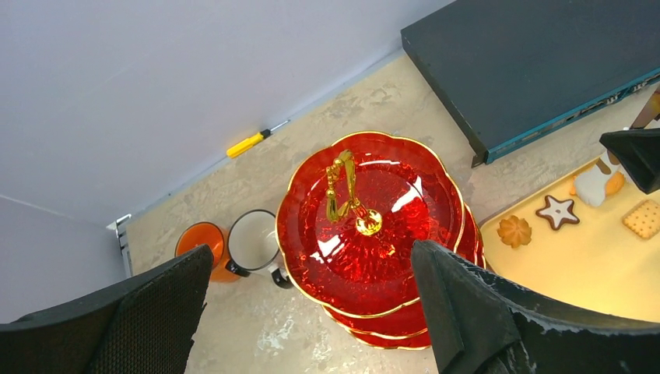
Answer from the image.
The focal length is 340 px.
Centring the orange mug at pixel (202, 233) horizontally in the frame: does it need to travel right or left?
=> Right
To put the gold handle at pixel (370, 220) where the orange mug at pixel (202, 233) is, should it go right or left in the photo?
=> Left
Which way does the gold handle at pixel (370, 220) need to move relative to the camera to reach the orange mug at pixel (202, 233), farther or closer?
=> Farther
